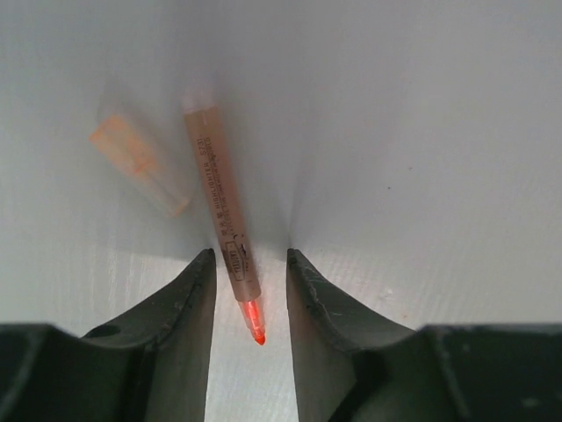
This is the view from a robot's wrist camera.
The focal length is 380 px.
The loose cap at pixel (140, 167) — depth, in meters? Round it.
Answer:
0.13 meters
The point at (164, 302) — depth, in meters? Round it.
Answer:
0.09 meters
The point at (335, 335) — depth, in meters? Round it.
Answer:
0.07 meters
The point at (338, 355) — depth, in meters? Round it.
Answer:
0.07 meters
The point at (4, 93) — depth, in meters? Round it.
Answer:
0.12 meters
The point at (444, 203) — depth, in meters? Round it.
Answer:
0.15 meters
